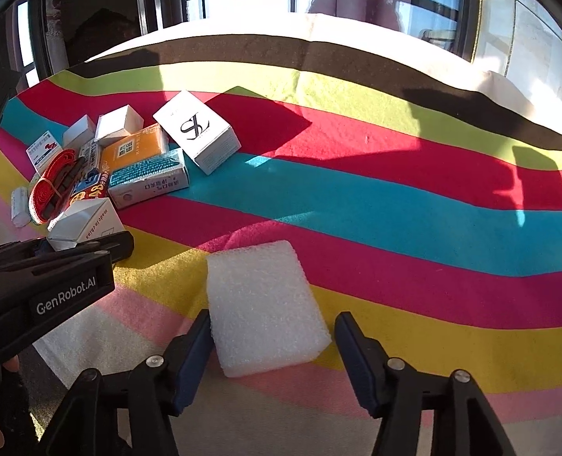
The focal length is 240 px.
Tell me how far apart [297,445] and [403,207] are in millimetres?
167

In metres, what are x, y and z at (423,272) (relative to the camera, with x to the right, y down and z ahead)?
(0.092, 0.027, 0.134)

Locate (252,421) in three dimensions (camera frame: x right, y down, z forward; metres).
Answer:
(-0.012, 0.085, 0.080)

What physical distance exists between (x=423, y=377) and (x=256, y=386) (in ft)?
0.24

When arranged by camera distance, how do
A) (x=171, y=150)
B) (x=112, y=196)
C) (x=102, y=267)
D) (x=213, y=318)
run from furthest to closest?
(x=171, y=150), (x=112, y=196), (x=213, y=318), (x=102, y=267)

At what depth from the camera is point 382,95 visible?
19.5 centimetres

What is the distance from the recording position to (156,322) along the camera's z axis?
11.1 cm

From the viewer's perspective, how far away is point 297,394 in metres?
0.09

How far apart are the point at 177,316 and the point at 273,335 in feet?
0.19

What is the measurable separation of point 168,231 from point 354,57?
236mm

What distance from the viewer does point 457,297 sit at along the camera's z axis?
0.12 metres

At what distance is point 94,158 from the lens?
0.18 meters

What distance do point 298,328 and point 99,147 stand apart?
0.26 m

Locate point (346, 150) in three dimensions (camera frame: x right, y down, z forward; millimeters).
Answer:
(57, -68, 197)

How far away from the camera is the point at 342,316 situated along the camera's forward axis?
101 millimetres

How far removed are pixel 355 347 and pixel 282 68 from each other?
244 mm

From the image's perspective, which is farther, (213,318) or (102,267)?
(213,318)

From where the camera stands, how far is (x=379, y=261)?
140 mm

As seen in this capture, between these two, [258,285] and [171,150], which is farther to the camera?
[171,150]

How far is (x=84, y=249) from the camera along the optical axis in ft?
0.28

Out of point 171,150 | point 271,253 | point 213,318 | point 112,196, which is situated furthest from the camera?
point 171,150

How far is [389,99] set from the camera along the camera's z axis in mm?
195

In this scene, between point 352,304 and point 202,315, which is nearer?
point 202,315
